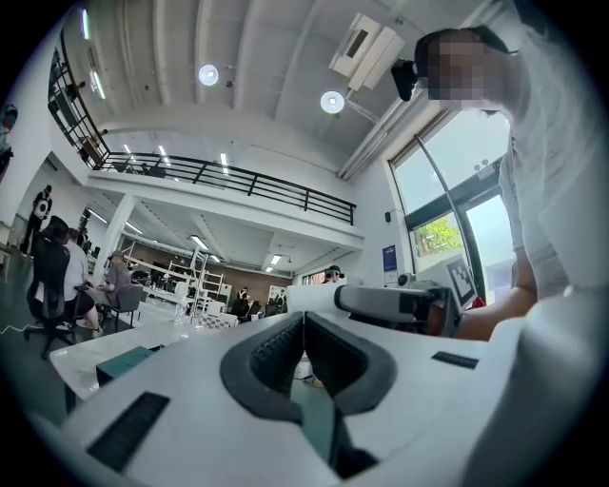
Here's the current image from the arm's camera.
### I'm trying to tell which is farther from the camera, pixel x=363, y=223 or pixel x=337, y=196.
pixel x=337, y=196

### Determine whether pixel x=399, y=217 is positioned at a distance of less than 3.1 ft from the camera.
nope

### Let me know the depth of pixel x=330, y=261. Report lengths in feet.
13.8

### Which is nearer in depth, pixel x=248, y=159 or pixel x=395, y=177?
pixel x=395, y=177

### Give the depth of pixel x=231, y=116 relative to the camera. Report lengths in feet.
10.8

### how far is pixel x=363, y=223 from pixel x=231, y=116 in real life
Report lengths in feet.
16.2

